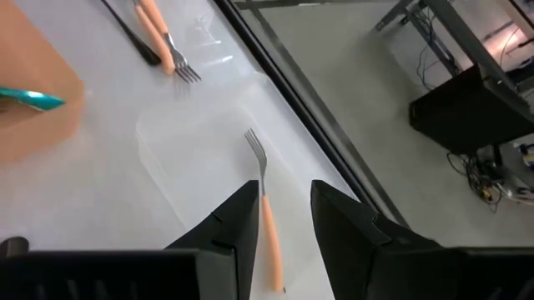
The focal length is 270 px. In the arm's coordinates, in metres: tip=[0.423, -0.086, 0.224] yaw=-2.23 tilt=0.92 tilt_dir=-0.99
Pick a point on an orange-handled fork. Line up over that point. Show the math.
Orange-handled fork: at (265, 209)
Going straight down, the gripper lands at: (192, 255)
Offset right in the picture: about 0.082 m
Offset up in the picture: about 0.057 m
Picture right, in the arm's axes = (cos(yaw), sin(yaw)) = (cos(-2.23), sin(-2.23)) = (-0.612, -0.790)
Picture up, in the arm's axes = (-sin(yaw), cos(yaw)) = (0.790, -0.612)
Move = offset right * picture right + offset up * picture up = 0.082 * (-0.612, -0.790) + 0.057 * (0.790, -0.612) = (-0.005, -0.100) m
New position = tip + move = (0.423, -0.086) + (-0.005, -0.100) = (0.418, -0.186) m
Length of the move = sqrt((-0.005)^2 + (-0.100)^2) = 0.100 m
Lined up before the move (within 0.02 m)? 0.100 >= 0.02, so no
